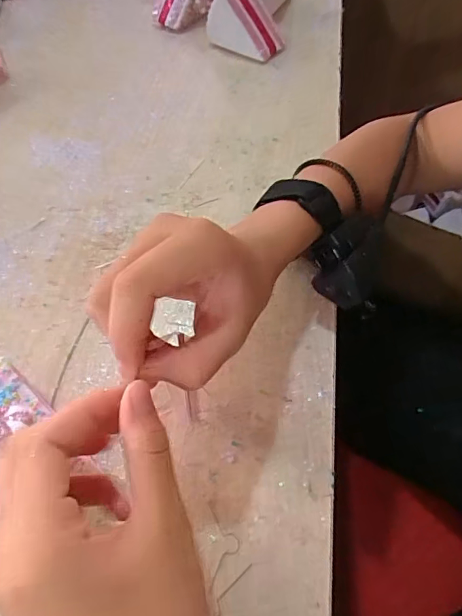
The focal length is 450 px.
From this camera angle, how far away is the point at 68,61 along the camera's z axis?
1.676ft

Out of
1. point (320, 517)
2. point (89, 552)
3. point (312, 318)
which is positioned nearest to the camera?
point (89, 552)

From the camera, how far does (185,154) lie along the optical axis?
42.1cm

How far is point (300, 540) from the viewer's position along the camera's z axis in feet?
0.81

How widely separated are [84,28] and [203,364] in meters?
0.56

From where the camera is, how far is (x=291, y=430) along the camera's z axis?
28.0cm

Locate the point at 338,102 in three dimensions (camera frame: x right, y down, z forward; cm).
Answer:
(11.0, -21.3, 44.6)

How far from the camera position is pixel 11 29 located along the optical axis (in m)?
0.56

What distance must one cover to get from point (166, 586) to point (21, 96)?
520 mm

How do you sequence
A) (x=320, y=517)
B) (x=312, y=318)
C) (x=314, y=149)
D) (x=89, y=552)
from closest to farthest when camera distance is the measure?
1. (x=89, y=552)
2. (x=320, y=517)
3. (x=312, y=318)
4. (x=314, y=149)

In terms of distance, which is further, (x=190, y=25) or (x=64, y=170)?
(x=190, y=25)

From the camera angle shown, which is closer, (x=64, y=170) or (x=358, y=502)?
(x=64, y=170)

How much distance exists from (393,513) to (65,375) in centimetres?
36.9

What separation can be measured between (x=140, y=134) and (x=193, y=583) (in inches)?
15.69

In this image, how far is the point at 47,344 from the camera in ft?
1.05

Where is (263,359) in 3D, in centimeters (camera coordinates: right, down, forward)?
(2.2, 3.4, 30.7)

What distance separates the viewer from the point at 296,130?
433 millimetres

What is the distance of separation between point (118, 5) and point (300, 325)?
1.835 ft

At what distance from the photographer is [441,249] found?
439 mm

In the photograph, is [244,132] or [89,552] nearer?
[89,552]

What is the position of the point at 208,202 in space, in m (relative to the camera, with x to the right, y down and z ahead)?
(-0.020, -0.094, 0.386)

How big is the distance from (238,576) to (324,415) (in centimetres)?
9.7

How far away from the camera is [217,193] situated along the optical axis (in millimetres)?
393
